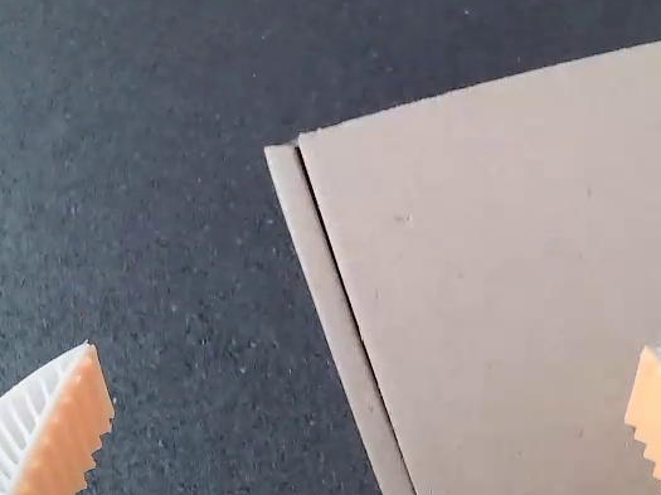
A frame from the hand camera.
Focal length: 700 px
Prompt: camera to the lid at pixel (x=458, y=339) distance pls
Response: About 12.2 centimetres from the camera.

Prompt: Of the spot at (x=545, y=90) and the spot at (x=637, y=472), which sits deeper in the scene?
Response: The spot at (x=545, y=90).

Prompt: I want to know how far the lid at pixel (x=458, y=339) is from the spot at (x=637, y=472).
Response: The distance is about 4.4 centimetres.

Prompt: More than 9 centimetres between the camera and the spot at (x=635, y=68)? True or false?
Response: True

